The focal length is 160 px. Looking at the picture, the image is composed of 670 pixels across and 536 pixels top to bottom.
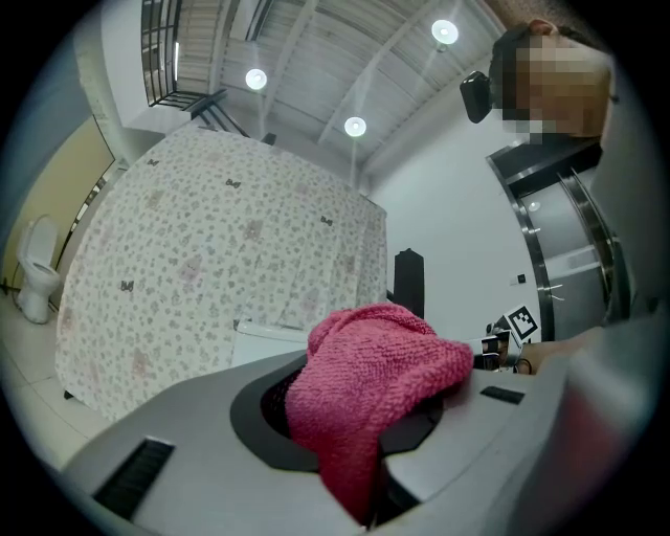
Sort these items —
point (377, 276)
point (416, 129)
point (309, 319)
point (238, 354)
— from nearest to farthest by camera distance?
point (238, 354), point (309, 319), point (377, 276), point (416, 129)

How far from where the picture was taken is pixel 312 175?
3.429ft

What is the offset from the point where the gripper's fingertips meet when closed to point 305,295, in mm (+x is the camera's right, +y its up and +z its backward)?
(-165, -97, -692)

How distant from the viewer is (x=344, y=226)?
1.051 metres

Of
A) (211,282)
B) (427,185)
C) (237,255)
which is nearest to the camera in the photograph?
(211,282)

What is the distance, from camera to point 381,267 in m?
1.136

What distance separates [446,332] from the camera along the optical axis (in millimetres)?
1679

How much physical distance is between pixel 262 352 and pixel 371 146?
497.0cm

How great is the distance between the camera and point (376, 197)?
3.531m

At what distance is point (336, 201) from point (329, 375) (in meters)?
1.135

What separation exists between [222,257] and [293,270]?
1.160 ft

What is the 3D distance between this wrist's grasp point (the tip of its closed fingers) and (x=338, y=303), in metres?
0.793

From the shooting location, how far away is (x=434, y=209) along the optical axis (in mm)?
2242

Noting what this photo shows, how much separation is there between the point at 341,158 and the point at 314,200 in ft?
13.672

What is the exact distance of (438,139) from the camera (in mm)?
2340

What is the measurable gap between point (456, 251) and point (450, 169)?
1519 mm

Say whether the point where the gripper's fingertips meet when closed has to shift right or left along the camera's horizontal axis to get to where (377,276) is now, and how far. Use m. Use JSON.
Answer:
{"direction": "right", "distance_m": 0.289}

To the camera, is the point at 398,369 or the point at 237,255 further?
the point at 237,255

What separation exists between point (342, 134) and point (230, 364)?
4.952 meters

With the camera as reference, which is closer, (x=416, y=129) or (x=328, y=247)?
(x=328, y=247)

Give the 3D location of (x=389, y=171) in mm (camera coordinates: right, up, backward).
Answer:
(1302, 2291, -3331)

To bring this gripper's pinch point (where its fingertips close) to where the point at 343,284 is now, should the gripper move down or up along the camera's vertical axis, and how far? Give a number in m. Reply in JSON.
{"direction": "down", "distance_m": 0.051}

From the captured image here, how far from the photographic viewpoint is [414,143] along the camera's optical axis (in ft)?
9.347

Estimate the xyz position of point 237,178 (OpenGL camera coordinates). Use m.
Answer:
(-0.578, 0.520, -0.770)

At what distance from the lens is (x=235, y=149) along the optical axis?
0.805 meters

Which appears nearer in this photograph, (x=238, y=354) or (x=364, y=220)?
(x=238, y=354)

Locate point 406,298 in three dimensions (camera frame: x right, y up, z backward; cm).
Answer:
(45.3, -20.5, -94.5)
